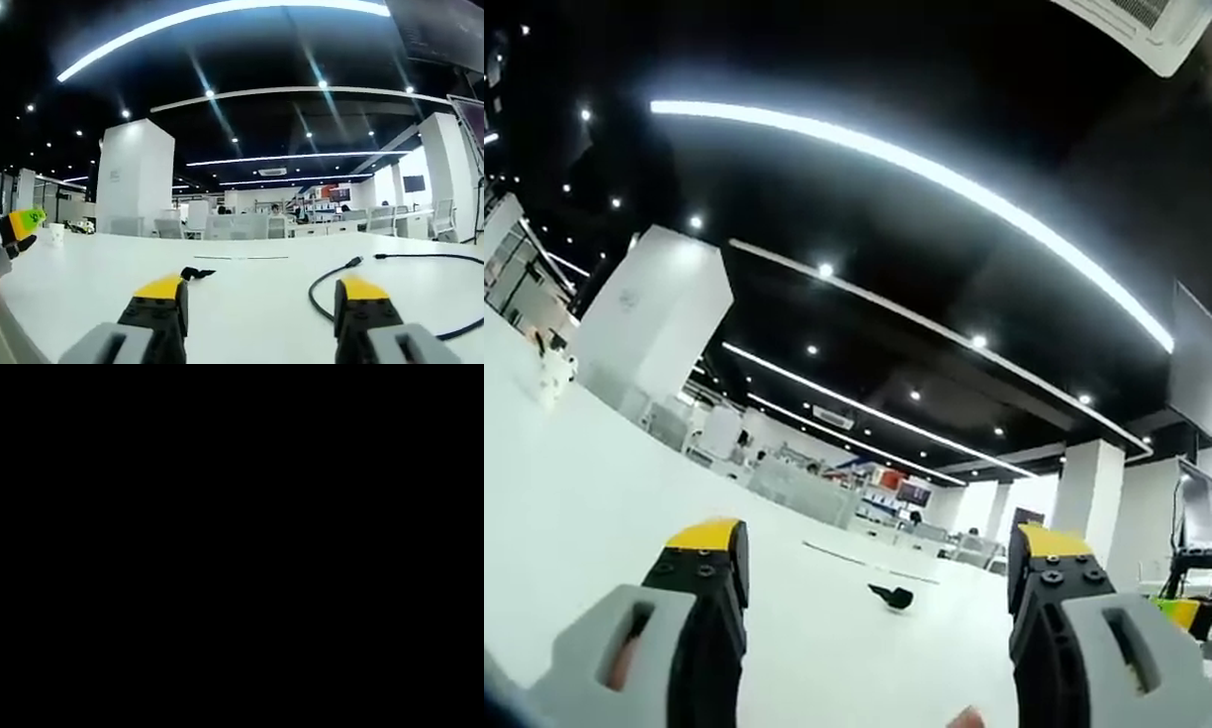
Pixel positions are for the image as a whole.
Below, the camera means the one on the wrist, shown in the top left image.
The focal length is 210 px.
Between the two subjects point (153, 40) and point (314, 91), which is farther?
point (314, 91)

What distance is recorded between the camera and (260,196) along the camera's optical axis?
218.64 inches

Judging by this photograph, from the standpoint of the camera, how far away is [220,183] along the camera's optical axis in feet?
18.752

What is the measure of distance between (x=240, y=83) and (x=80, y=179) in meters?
5.701

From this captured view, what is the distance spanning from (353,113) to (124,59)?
14.021 feet

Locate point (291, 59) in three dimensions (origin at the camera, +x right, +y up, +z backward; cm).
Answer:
(66.5, 173.2, -250.8)

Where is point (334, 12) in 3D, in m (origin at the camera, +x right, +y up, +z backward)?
(1.005, 1.958, -1.625)

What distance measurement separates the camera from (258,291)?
1.013 ft

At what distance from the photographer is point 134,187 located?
9.561 feet

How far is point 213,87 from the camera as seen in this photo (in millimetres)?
3161

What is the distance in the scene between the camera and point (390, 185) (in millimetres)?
4990

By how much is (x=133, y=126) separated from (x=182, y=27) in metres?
1.858

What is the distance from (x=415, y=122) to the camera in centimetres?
354.4

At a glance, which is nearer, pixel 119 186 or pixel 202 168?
pixel 119 186

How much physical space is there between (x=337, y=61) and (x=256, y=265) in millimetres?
3047

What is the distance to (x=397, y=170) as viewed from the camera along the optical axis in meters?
5.055

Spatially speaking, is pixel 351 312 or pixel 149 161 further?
pixel 149 161

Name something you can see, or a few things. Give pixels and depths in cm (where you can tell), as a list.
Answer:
- Velcro strap (196,273): 37.3 cm
- cup (57,233)
- desk (247,324): 19.0 cm
